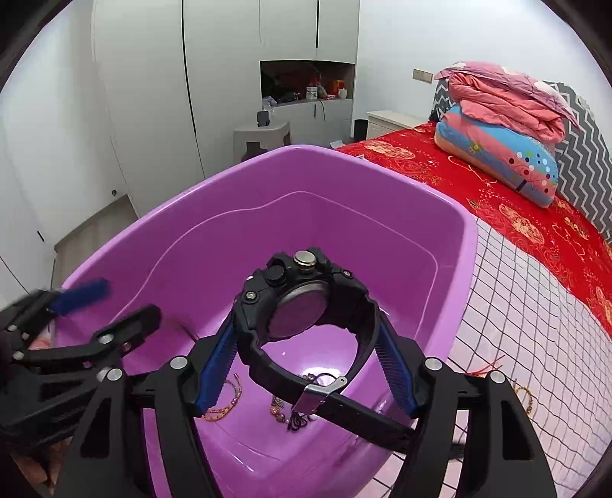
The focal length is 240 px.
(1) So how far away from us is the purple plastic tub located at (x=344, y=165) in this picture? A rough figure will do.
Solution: 26 cm
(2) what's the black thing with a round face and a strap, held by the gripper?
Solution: It's a wristwatch.
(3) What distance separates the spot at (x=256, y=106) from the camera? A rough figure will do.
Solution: 131 cm
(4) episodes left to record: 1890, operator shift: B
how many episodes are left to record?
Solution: There are 1890 episodes left to record.
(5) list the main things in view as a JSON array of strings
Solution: ["black watch", "purple tub", "bed", "folded bedding", "white cabinets", "jewelry pieces", "black gripper"]
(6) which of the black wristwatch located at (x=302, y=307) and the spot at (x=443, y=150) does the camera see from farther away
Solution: The spot at (x=443, y=150)
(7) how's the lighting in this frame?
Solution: Bright and fairly even
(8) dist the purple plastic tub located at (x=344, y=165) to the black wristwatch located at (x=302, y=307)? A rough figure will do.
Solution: 20 cm
